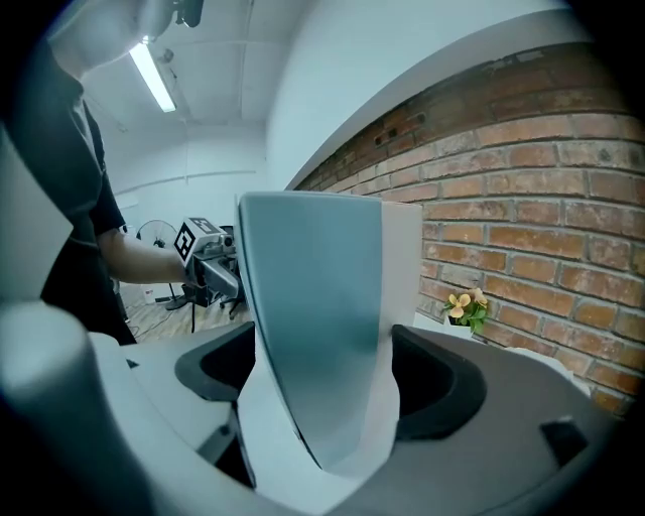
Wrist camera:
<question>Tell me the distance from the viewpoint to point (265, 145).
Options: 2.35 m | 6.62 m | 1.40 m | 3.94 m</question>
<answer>2.35 m</answer>
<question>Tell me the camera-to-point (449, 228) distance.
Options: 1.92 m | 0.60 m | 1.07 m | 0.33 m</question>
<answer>0.33 m</answer>
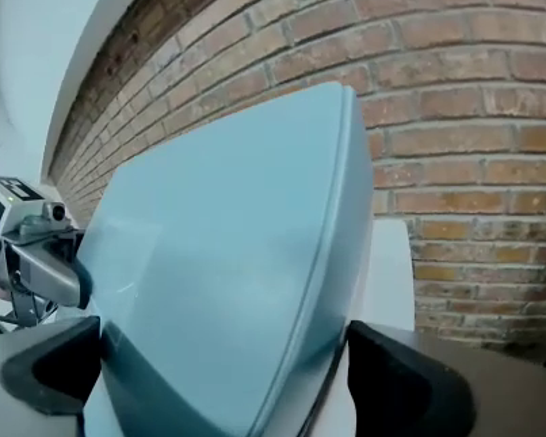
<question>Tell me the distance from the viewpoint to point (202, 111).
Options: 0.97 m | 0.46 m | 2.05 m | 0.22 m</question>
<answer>0.46 m</answer>
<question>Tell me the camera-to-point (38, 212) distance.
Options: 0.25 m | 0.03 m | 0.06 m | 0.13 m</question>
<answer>0.13 m</answer>
